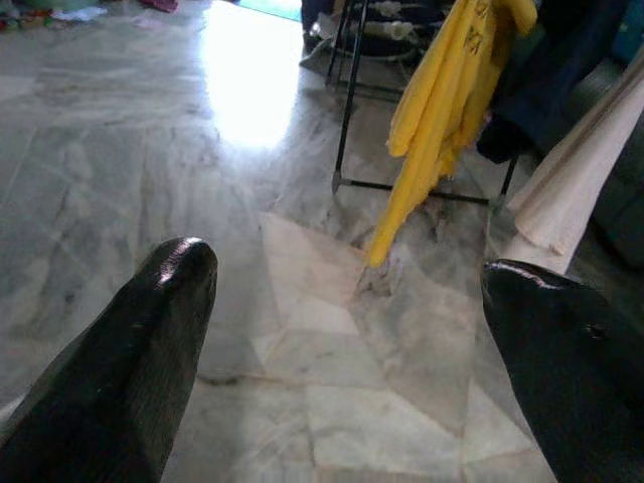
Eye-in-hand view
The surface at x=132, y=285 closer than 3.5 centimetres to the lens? no
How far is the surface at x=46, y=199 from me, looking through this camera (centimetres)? 103.1 centimetres
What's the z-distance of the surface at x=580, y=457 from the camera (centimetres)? 6.7 centimetres
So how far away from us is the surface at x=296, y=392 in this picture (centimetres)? 80.5 centimetres
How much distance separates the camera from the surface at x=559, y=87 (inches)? 22.6 inches
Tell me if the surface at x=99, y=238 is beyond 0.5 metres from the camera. yes
